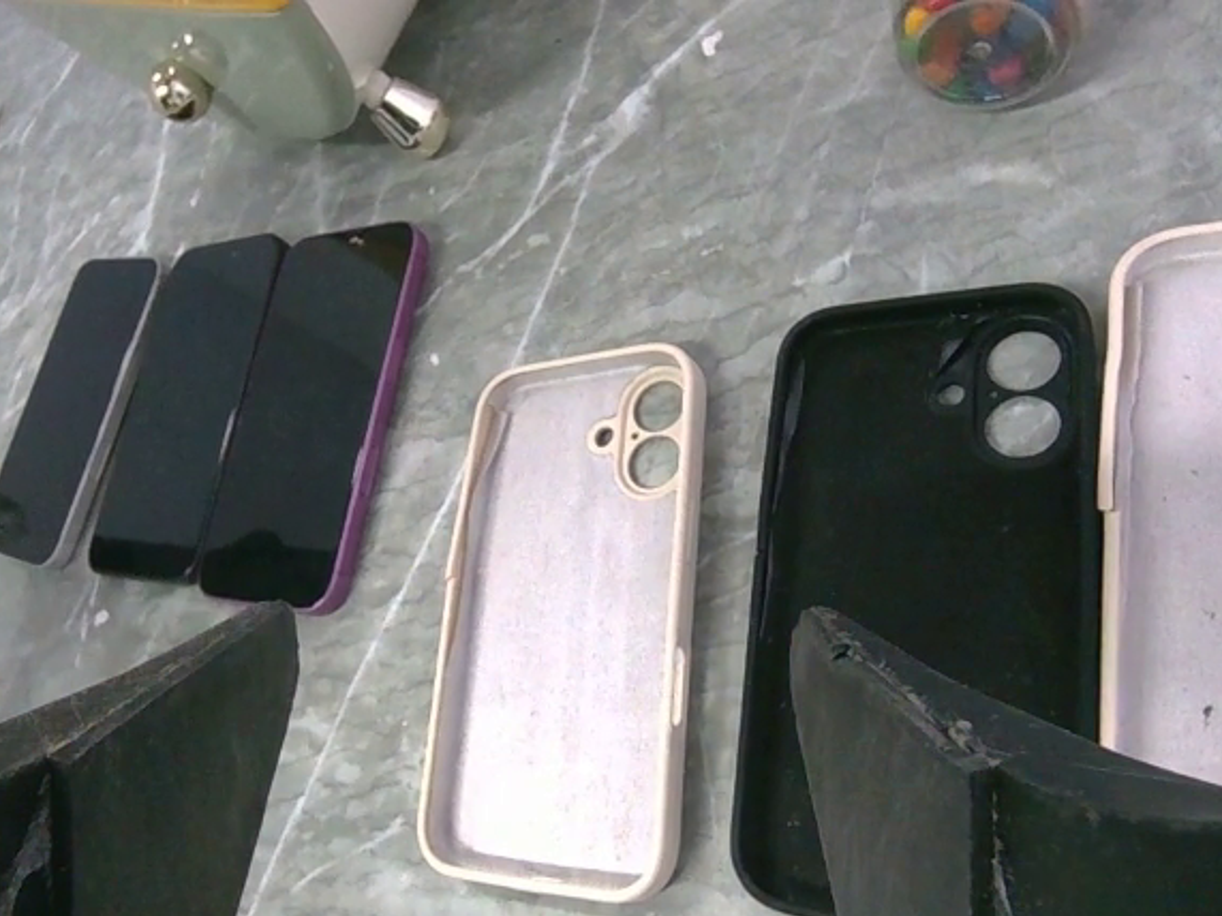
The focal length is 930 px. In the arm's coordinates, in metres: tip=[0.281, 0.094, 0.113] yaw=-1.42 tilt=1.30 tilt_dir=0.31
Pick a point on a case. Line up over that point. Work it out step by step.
Case: pixel (559, 707)
Spot straight below the gripper: (749, 715)
Error right in the picture ≈ -0.057 m
Error up in the picture ≈ 0.008 m
Picture right, in the arm's axes = (cos(yaw), sin(yaw)) = (cos(-1.42), sin(-1.42)) = (0.150, -0.989)
Picture up, in the arm's axes = (-sin(yaw), cos(yaw)) = (0.989, 0.150)
Move = error right × picture right + error up × picture up = -0.057 × (0.150, -0.989) + 0.008 × (0.989, 0.150) = (-0.001, 0.058) m
Target = tip + move = (0.281, 0.094) + (-0.001, 0.058) = (0.280, 0.152) m
Distance to move = √((-0.001)² + 0.058²) = 0.058 m
Already lined up (within 0.02 m)? 0.058 ≥ 0.02, so no
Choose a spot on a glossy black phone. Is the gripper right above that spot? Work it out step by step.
Glossy black phone: pixel (212, 298)
Spot straight below the gripper: (749, 715)
Error right in the picture ≈ -0.216 m
Error up in the picture ≈ 0.188 m
Picture right, in the arm's axes = (cos(yaw), sin(yaw)) = (cos(-1.42), sin(-1.42)) = (0.150, -0.989)
Picture up, in the arm's axes = (-sin(yaw), cos(yaw)) = (0.989, 0.150)
Move = error right × picture right + error up × picture up = -0.216 × (0.150, -0.989) + 0.188 × (0.989, 0.150) = (0.154, 0.242) m
Target = tip + move = (0.281, 0.094) + (0.154, 0.242) = (0.435, 0.336) m
Distance to move = √(0.154² + 0.242²) = 0.287 m
Lined up (within 0.02 m)? 0.287 ≥ 0.02, so no
